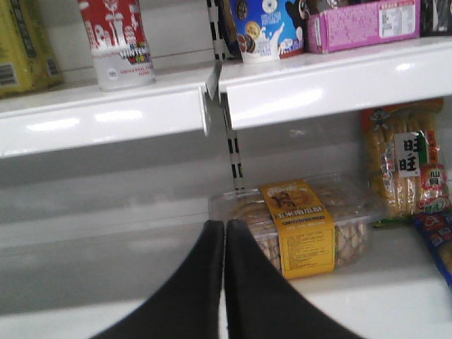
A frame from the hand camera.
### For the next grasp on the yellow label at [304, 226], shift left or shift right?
right

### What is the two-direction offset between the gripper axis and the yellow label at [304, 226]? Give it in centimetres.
10.2 cm to the right, 17.0 cm down

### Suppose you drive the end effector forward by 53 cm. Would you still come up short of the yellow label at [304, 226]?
no

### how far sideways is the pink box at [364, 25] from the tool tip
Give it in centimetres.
12.3 cm to the right

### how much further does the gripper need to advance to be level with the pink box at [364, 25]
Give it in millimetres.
228 mm

